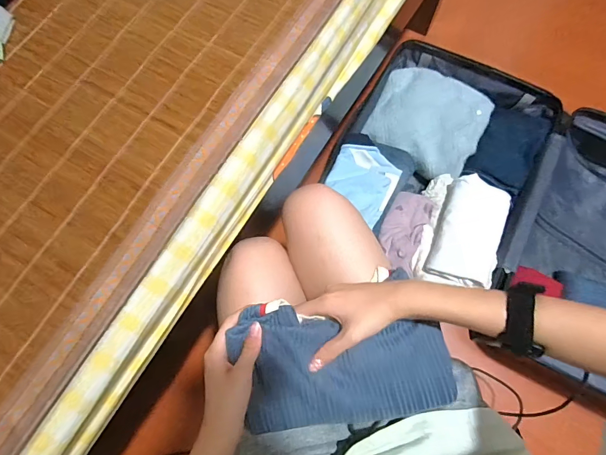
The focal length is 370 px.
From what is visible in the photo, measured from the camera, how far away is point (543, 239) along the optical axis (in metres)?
0.841

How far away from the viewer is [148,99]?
16.20 inches

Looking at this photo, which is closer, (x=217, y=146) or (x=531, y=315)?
(x=531, y=315)

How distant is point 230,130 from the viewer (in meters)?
0.392

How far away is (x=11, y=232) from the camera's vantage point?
0.370 metres

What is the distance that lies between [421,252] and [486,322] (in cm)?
45.5

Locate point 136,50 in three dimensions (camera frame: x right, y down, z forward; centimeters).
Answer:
(-19.5, -20.7, 42.9)

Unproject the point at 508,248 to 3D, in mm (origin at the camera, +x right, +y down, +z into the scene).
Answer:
(410, 41, 730)

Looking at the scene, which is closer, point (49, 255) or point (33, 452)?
point (33, 452)

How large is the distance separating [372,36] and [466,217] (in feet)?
1.310

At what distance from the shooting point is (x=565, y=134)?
80.4cm

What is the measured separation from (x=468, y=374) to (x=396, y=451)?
0.443ft

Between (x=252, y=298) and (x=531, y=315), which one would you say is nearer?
(x=531, y=315)

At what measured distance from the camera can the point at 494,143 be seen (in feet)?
2.712

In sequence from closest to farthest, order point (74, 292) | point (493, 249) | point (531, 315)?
point (531, 315)
point (74, 292)
point (493, 249)

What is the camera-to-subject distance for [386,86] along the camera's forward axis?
892 millimetres

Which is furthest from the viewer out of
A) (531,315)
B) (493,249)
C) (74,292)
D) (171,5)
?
(493,249)

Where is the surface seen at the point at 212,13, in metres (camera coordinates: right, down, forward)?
(-0.110, -0.259, 0.443)

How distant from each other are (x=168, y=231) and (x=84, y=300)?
0.098 metres

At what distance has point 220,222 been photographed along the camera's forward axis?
386 mm

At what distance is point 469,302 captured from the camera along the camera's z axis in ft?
1.074

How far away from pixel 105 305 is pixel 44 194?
144 mm

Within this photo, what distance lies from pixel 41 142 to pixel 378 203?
564 millimetres
